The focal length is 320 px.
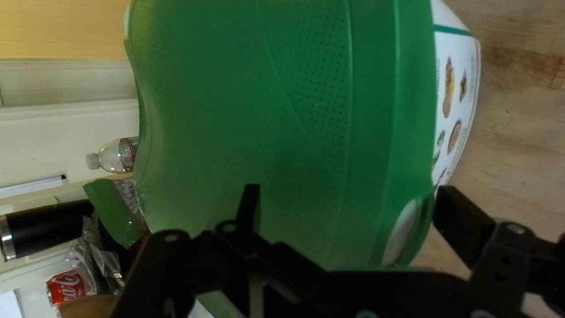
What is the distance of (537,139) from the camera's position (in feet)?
0.881

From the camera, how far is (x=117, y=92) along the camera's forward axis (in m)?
1.805

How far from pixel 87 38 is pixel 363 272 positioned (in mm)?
3004

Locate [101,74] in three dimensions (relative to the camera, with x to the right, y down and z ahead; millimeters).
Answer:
(-972, -454, 1718)

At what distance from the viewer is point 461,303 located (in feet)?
0.243

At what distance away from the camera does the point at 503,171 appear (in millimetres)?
291

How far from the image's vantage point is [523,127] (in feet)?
0.897

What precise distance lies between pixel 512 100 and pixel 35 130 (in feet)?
6.230

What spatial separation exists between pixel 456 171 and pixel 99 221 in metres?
0.617

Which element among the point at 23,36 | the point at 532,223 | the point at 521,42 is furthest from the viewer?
the point at 23,36

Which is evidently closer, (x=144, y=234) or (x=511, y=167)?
(x=511, y=167)

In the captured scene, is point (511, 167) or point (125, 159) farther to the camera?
point (125, 159)

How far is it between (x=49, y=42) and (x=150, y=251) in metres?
2.919

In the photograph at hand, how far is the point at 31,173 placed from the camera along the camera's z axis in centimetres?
161.8

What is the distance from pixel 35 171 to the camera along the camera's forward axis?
1629mm

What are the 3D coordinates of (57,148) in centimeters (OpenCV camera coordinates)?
(-116.6, -6.3, 165.8)

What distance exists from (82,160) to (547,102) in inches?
78.83

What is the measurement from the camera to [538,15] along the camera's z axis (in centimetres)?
25.2

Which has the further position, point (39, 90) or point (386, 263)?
point (39, 90)

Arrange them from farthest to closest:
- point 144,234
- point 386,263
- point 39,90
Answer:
point 39,90 → point 144,234 → point 386,263

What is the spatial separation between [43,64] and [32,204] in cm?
102.7

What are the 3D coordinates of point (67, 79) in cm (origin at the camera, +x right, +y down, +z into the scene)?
(-107.9, -40.3, 160.8)

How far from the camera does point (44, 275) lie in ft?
2.244
